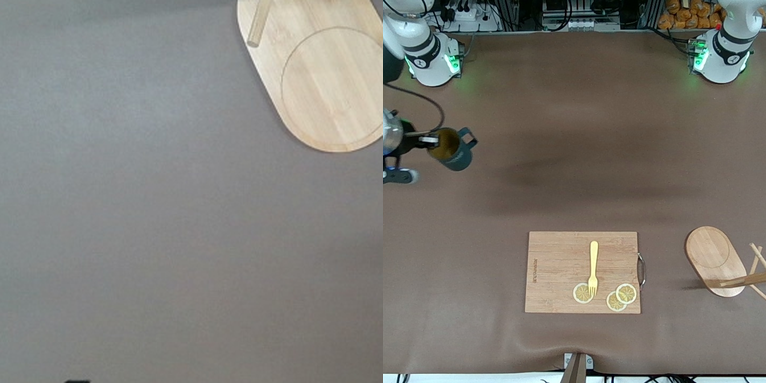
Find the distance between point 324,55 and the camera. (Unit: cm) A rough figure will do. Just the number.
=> 52
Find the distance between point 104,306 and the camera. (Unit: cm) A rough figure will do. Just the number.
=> 62
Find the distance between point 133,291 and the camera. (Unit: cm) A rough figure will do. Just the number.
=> 61
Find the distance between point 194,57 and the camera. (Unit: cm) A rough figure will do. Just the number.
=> 56
